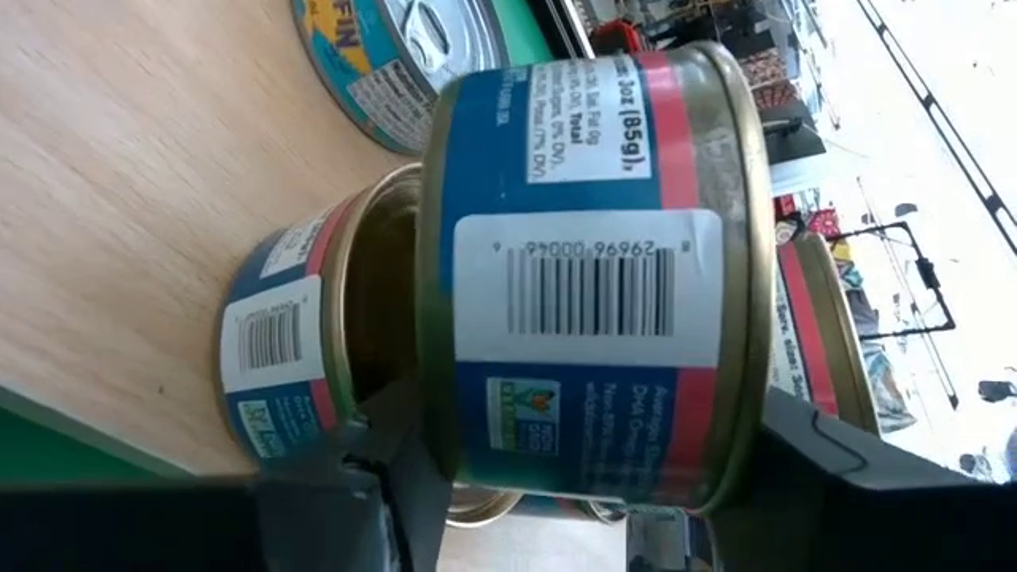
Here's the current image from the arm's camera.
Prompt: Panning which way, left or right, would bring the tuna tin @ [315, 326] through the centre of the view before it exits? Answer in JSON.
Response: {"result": "left"}

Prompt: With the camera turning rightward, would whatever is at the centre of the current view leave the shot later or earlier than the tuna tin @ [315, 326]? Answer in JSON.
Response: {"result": "later"}

